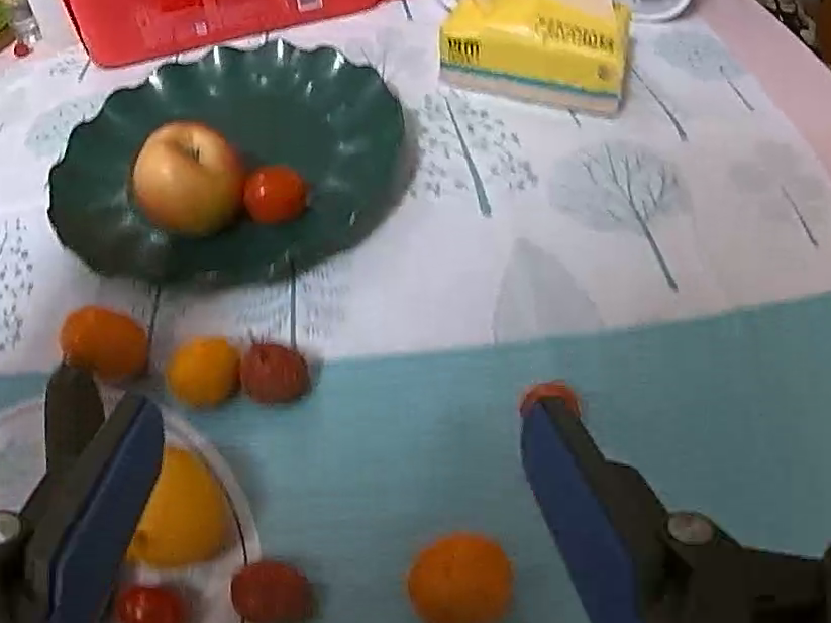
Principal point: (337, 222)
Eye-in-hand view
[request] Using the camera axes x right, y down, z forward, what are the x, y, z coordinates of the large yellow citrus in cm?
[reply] [-6.1, 10.5, 21.8]
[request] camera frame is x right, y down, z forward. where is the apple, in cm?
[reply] [-8.5, -3.5, 32.9]
